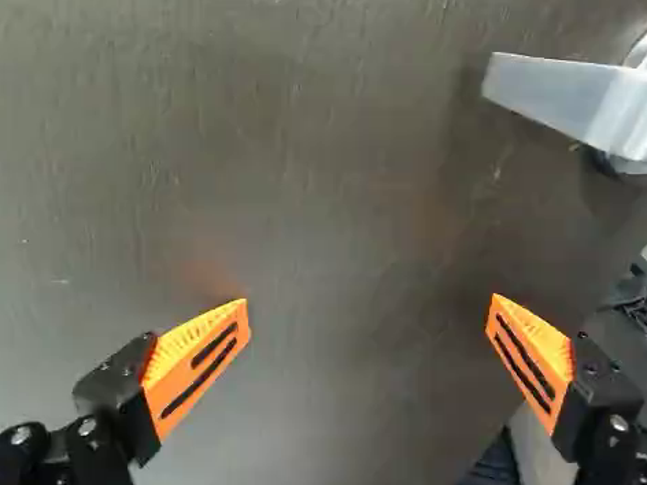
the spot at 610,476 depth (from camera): 3.2 inches
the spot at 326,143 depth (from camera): 7.6 inches
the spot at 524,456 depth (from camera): 35.2 inches
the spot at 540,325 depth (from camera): 5.4 inches
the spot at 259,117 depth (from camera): 7.3 inches
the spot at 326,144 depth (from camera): 7.6 inches
